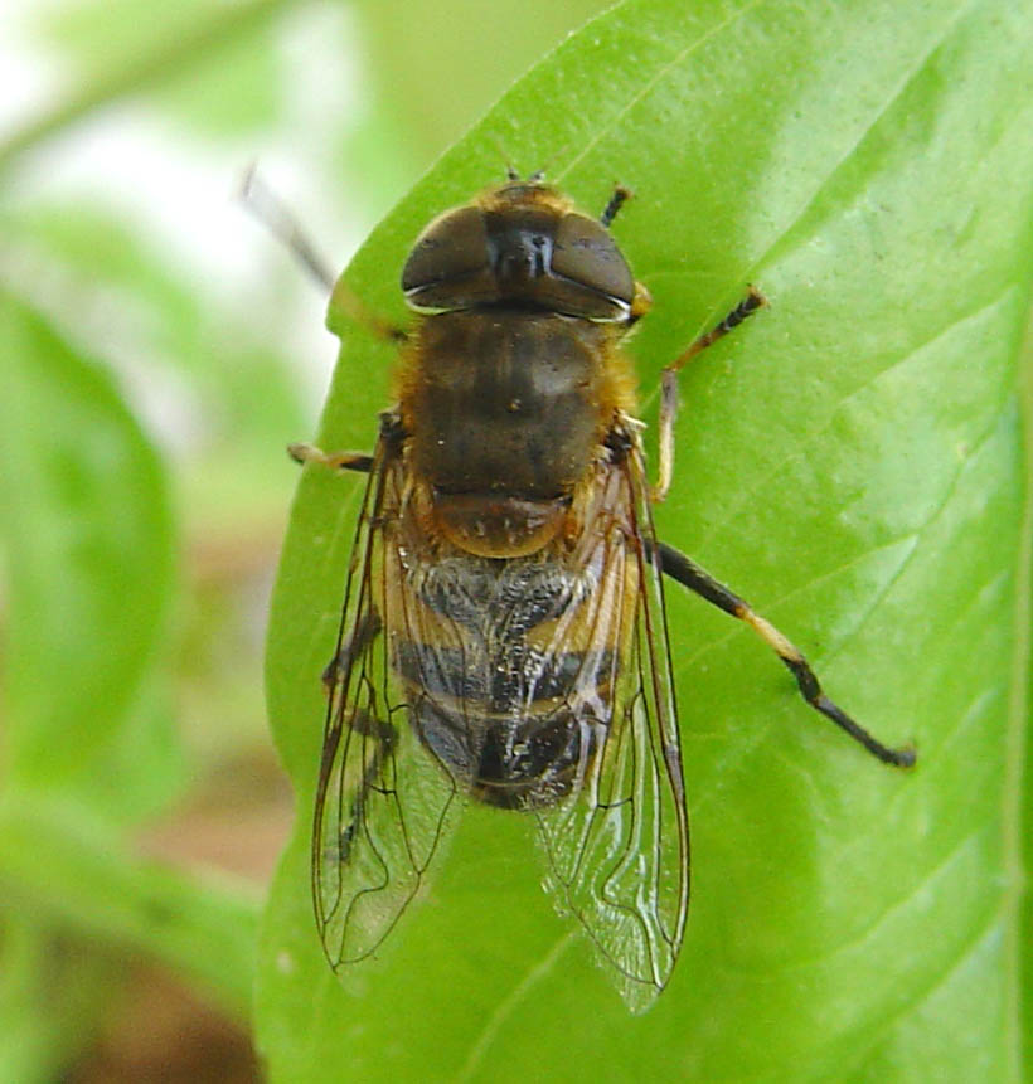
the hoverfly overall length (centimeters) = 1.6
